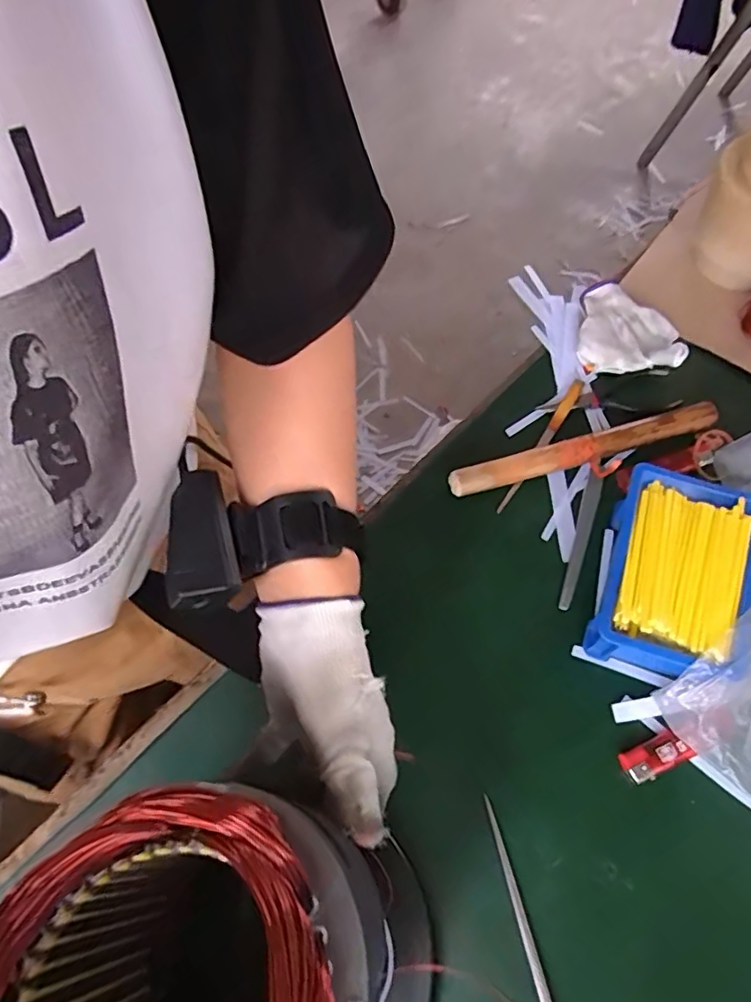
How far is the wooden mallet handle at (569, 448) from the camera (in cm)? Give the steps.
Edge pixels: (449, 487), (717, 412)
True span ≈ 23.4 cm
Span in pixels = √((717 − 449)² + (487 − 412)²) = 278 px
Focal length ≈ 570 px
Depth = focal length × true span ÷ span in pixels = 570 × 23.4 ÷ 278 = 48.0 cm
